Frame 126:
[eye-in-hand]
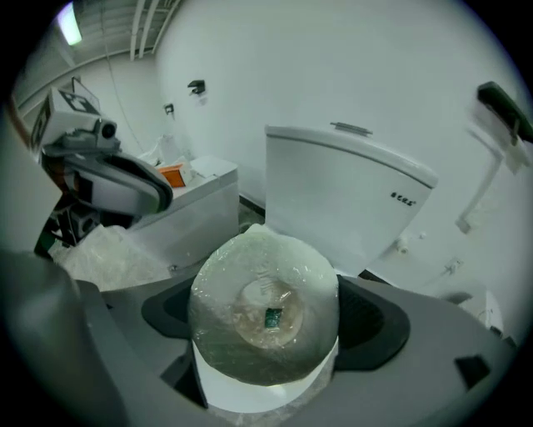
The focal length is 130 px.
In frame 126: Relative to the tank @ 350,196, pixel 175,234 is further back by thirty-one centimetres.
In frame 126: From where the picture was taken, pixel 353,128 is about nineteen centimetres away.
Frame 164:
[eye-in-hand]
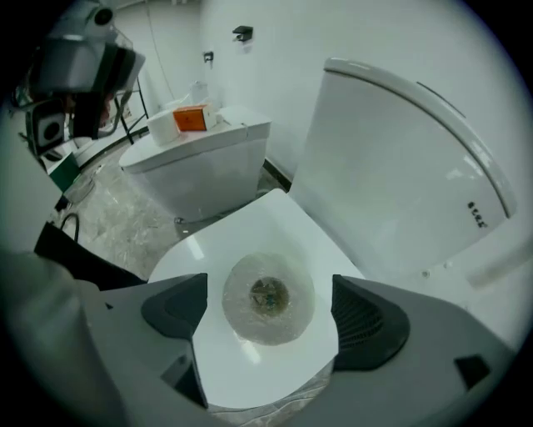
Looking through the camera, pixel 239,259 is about twenty-three centimetres away.
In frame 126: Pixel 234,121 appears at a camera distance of seventy-six centimetres.
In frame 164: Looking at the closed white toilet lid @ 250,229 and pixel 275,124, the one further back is pixel 275,124.
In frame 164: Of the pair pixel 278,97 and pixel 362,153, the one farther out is pixel 278,97.
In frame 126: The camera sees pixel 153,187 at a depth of eight centimetres.
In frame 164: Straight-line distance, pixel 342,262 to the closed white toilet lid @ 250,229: twenty centimetres.
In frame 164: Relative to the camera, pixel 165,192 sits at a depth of forty-six centimetres.
